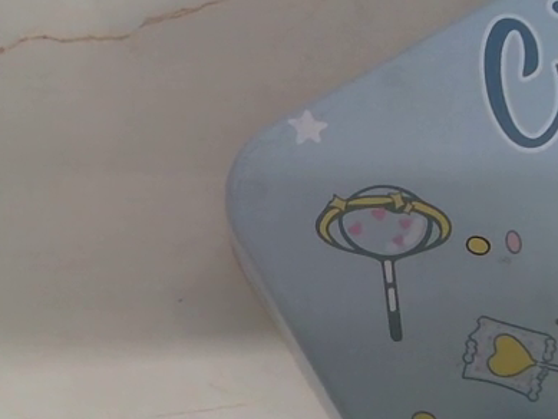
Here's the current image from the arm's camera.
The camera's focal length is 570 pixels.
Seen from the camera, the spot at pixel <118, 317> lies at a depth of 16 cm.
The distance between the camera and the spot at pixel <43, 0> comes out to 17 cm.
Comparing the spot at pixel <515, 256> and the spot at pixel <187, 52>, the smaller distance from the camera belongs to the spot at pixel <515, 256>.
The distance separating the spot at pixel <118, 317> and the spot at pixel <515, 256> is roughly 11 cm.
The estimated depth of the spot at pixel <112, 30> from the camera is 17 cm.
